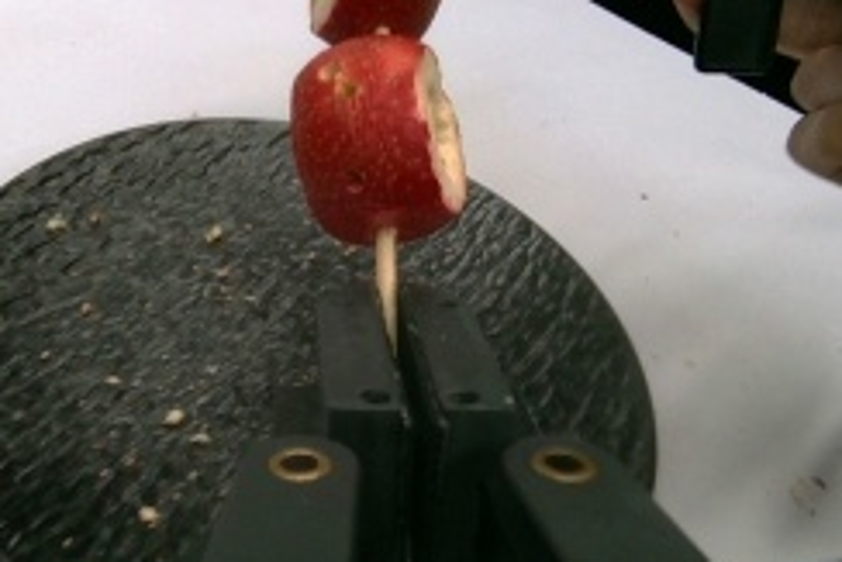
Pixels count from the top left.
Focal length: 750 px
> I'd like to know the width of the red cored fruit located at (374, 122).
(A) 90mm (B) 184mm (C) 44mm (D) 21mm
D
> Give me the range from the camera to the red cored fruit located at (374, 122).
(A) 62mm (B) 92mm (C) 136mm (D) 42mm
B
